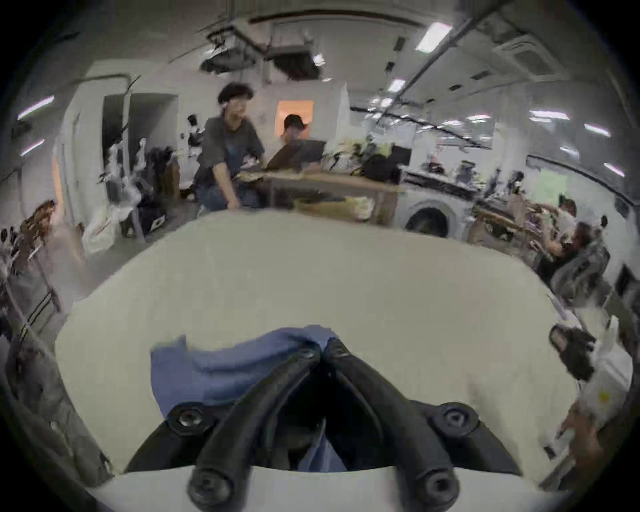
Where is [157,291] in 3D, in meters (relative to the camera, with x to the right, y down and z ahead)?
(-0.430, 0.093, 0.374)

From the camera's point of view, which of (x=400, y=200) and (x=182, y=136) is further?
(x=182, y=136)

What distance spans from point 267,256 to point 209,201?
0.956 meters

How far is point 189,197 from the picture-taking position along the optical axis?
2902 mm

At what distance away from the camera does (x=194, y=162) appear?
8.438 ft

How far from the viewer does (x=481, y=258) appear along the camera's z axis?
2.462 feet

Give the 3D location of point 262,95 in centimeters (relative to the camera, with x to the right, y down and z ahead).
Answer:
(-153.1, -424.4, 365.6)

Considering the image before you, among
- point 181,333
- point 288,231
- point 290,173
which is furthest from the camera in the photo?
point 290,173

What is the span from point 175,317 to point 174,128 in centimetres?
479.9

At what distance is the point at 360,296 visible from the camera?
0.473 metres

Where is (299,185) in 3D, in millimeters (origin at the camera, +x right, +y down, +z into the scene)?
(-145, -486, 1237)

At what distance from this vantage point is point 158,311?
1.078 feet

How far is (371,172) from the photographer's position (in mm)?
1087

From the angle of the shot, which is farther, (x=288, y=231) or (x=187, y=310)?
(x=288, y=231)

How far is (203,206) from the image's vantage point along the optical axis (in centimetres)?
124.5

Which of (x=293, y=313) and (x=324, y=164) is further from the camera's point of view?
(x=324, y=164)

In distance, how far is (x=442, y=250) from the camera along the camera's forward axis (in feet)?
2.528

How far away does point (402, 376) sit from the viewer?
288 millimetres

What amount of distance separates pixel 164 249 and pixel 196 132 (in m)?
3.037

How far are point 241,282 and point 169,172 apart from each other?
434.8 cm

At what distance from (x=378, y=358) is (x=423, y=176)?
113.0 centimetres

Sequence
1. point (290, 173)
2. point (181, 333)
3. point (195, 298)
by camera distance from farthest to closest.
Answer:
point (290, 173), point (195, 298), point (181, 333)

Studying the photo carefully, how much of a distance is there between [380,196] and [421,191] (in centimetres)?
29.1
